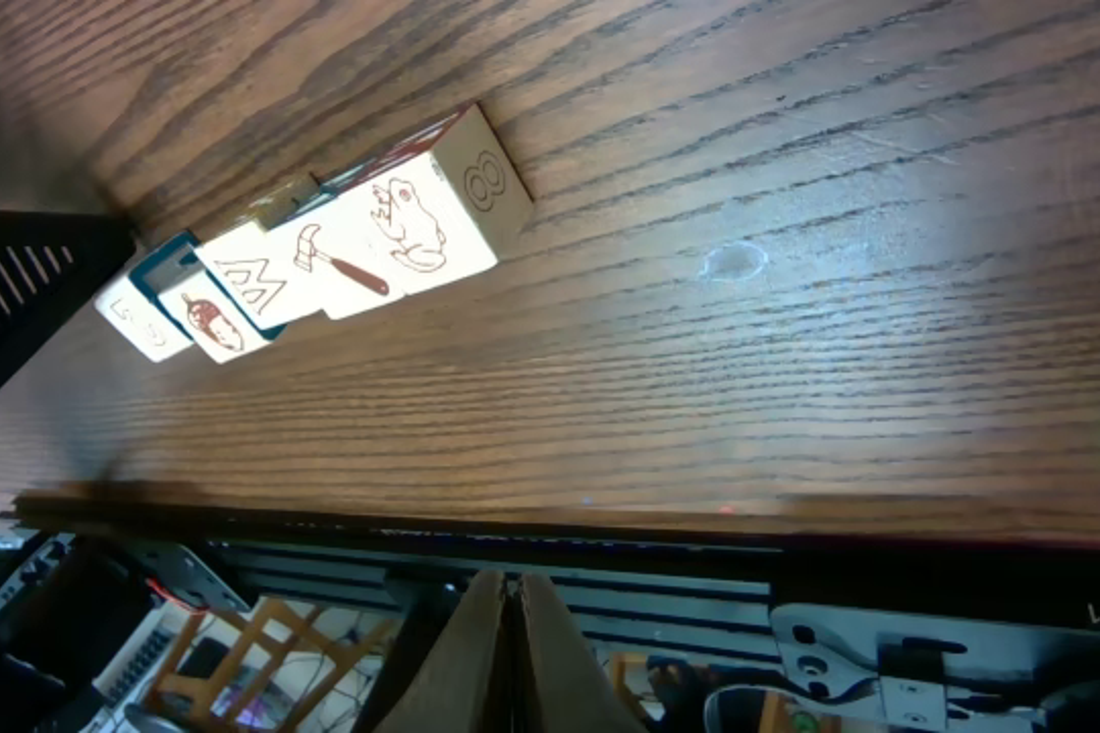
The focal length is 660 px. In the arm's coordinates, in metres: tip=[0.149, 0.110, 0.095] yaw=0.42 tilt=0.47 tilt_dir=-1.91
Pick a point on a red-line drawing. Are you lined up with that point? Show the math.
Red-line drawing: pixel (408, 224)
Where the gripper would land: (648, 229)
Offset right in the image ≈ -0.052 m
Offset up in the image ≈ 0.008 m
Image right, in the arm's axes = (cos(yaw), sin(yaw)) = (cos(0.42), sin(0.42)) = (0.913, 0.408)
Image up, in the arm's axes = (-sin(yaw), cos(yaw)) = (-0.408, 0.913)
Move = offset right * image right + offset up * image up = -0.052 * (0.913, 0.408) + 0.008 * (-0.408, 0.913) = (-0.051, -0.014) m
New position = tip + move = (0.149, 0.110) + (-0.051, -0.014) = (0.098, 0.096) m
Length of the move = sqrt((-0.051)^2 + (-0.014)^2) = 0.053 m
Lined up (within 0.02 m)? 0.053 >= 0.02, so no
